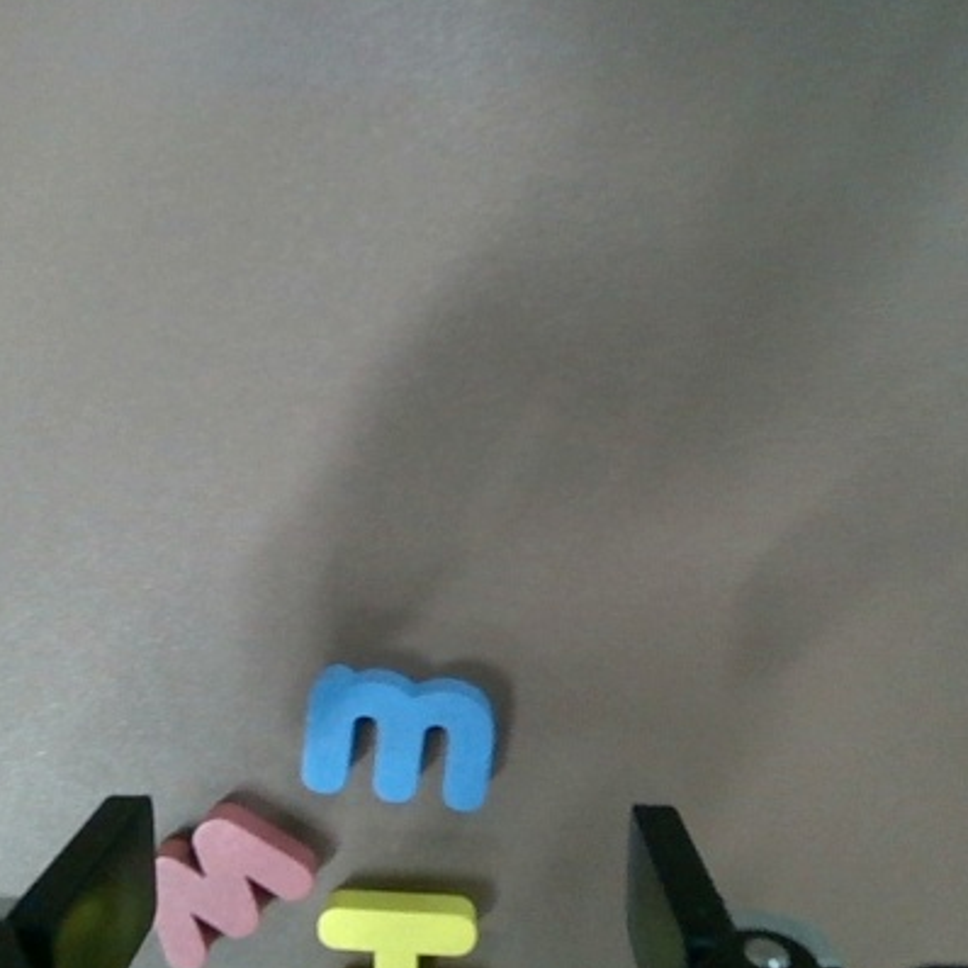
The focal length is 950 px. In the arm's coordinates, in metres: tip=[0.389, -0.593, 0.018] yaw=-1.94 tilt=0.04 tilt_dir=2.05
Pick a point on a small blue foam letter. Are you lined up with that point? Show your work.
Small blue foam letter: at (402, 706)
Spot straight below the gripper: (399, 812)
Error right in the image ~ 0.002 m
Error up in the image ~ 0.021 m
Image right, in the arm's axes = (cos(yaw), sin(yaw)) = (cos(-1.94), sin(-1.94)) = (-0.361, -0.933)
Image up, in the arm's axes = (-sin(yaw), cos(yaw)) = (0.933, -0.361)
Move = error right * image right + error up * image up = 0.002 * (-0.361, -0.933) + 0.021 * (0.933, -0.361) = (0.019, -0.009) m
Target = tip + move = (0.389, -0.593) + (0.019, -0.009) = (0.408, -0.602) m
Distance to move = sqrt(0.019**2 + (-0.009)**2) = 0.021 m
Lined up (within 0.02 m)? 0.021 >= 0.02, so no
